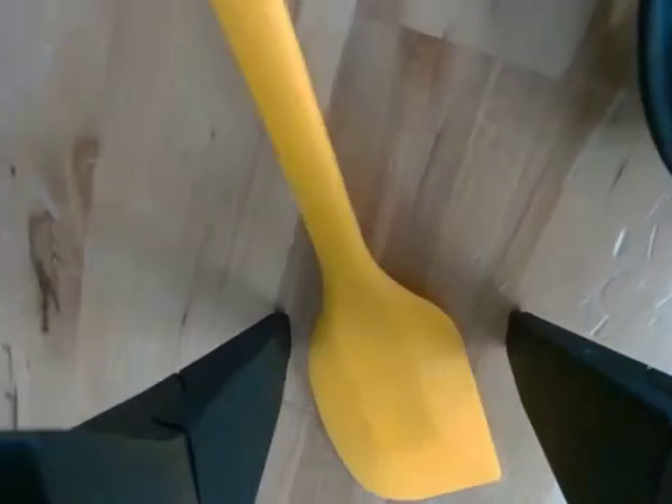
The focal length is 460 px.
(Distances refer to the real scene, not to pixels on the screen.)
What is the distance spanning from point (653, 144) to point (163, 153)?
83mm

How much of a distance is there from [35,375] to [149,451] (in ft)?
0.212

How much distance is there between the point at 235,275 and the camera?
0.086m

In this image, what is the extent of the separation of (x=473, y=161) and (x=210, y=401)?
0.184 feet

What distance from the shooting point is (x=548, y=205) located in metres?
0.078

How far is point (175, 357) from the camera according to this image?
3.68 inches

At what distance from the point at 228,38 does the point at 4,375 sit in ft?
0.273

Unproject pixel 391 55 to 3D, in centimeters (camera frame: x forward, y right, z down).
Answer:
(7.0, 0.9, -3.1)

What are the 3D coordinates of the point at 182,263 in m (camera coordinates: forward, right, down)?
(0.085, -0.028, 0.002)

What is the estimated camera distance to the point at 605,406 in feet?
0.222

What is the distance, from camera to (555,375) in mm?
80

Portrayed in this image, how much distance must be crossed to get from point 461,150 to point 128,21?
5.6 cm

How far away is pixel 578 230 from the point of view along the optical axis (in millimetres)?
79

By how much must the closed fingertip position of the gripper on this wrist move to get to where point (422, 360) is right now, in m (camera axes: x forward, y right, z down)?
(-0.021, 0.000, 0.003)

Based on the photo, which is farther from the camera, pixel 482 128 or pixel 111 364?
pixel 111 364

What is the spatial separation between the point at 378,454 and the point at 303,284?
0.041 meters

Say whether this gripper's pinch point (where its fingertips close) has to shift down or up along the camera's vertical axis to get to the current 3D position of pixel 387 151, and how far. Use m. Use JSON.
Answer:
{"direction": "up", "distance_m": 0.035}

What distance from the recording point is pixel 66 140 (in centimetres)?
7.8

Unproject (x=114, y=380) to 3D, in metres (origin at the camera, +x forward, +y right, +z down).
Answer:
(0.096, -0.046, 0.027)

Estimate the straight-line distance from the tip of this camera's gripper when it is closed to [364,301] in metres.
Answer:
0.029

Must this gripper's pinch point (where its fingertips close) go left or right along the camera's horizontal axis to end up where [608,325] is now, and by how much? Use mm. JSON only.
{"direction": "right", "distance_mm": 37}

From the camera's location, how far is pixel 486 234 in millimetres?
80

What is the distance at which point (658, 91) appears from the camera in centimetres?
6.8
